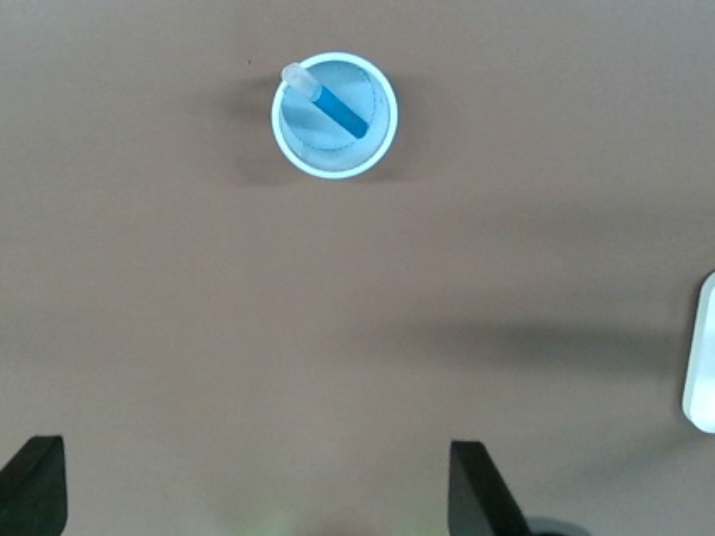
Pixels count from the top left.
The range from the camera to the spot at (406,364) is 63.8 cm.
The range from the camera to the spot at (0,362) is 60.6 cm.
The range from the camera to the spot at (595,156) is 58.5 cm.
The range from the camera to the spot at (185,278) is 59.3 cm.
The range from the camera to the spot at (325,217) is 58.4 cm.
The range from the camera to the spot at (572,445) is 68.2 cm.
